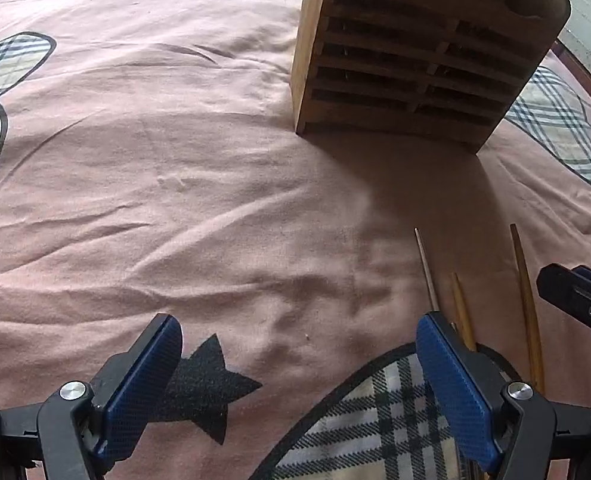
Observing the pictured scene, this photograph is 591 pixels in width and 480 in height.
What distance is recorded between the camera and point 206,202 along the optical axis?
0.593ft

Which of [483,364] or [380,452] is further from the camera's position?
[380,452]

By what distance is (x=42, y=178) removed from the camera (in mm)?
167

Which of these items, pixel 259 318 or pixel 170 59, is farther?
pixel 170 59

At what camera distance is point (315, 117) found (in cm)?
21.3

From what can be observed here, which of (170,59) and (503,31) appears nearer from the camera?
(503,31)

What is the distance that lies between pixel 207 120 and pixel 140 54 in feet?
0.31

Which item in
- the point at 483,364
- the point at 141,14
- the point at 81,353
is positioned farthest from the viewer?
the point at 141,14

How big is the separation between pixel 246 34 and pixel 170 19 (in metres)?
0.07

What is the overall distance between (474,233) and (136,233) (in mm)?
186

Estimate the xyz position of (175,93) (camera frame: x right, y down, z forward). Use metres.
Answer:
(-0.078, -0.094, 0.217)

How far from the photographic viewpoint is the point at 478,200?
218 millimetres

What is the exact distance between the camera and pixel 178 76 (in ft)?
0.74

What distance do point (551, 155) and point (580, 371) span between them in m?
0.20

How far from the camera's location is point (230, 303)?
157 millimetres

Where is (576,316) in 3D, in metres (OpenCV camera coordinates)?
(0.127, 0.037, 0.129)

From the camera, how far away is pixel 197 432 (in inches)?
5.02

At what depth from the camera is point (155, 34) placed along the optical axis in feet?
0.82

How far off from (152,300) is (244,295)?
1.58 inches

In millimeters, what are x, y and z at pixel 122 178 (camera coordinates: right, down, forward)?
(-92, -32, 178)

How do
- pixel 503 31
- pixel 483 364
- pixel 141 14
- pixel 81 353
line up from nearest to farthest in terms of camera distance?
pixel 483 364
pixel 81 353
pixel 503 31
pixel 141 14

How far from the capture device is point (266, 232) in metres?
0.18

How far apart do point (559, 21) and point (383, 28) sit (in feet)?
0.37
